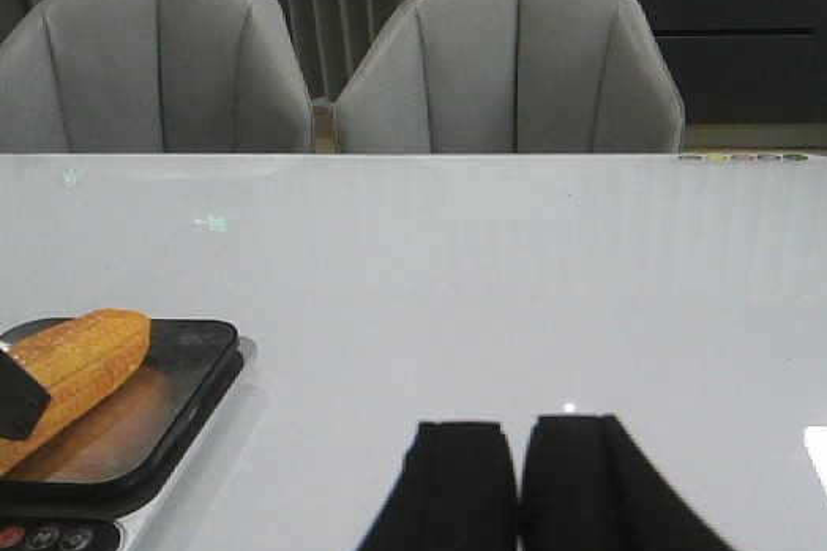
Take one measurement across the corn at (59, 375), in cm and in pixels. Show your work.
Real size: about 4.5 cm
Edge pixels: (30, 336), (86, 412)
Size in the image = sqrt((86 - 30)^2 + (412 - 336)^2) = 94 px
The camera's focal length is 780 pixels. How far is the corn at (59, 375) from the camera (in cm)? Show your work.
Distance = focal length * real size / size in the image = 780 * 4.5 / 94 = 37.3 cm
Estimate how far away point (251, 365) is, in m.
0.46
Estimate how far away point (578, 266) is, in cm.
60.6
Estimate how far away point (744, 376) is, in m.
0.46
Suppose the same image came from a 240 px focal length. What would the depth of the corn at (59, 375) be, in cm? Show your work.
Distance = focal length * real size / size in the image = 240 * 4.5 / 94 = 11.5 cm
